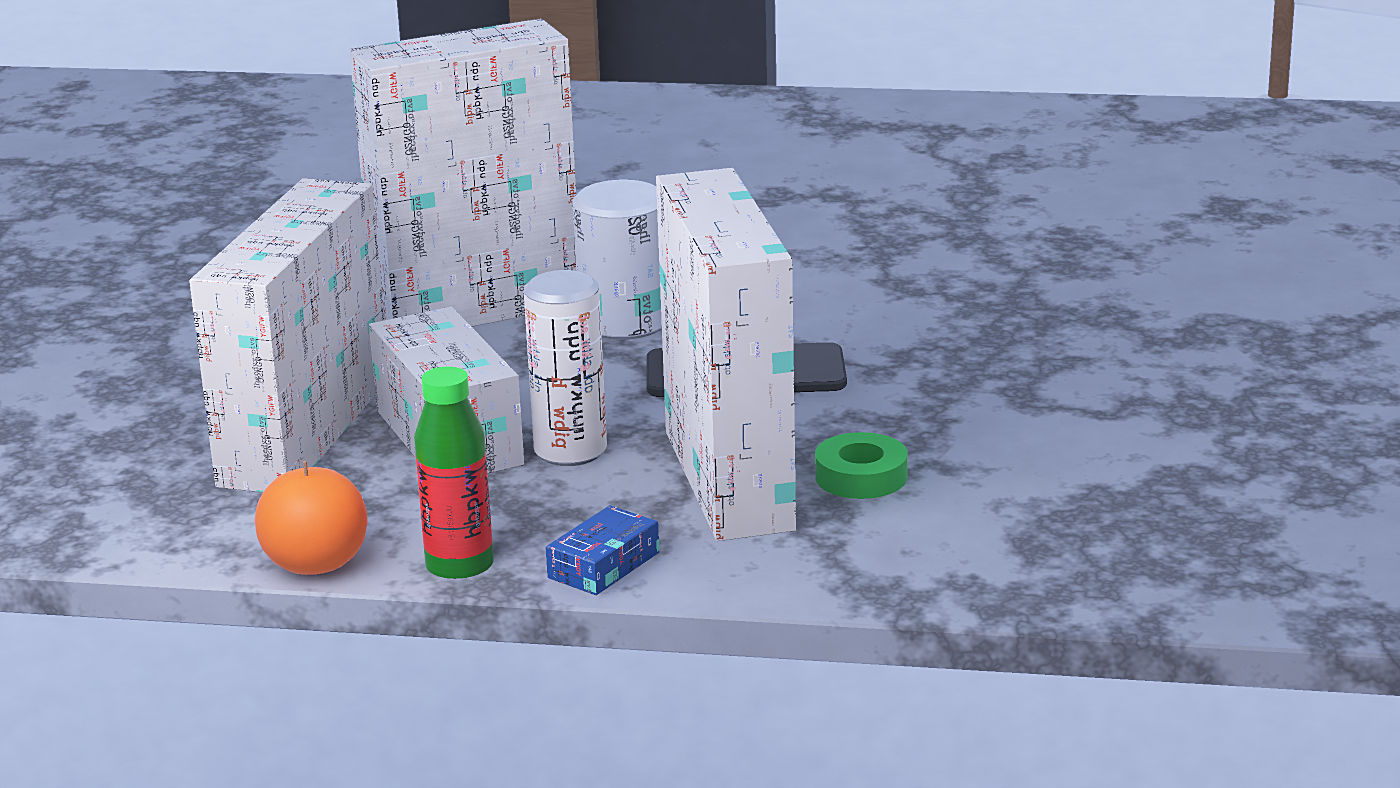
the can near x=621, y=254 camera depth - 2.02 metres
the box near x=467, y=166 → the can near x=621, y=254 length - 0.14 metres
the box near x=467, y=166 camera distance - 2.02 metres
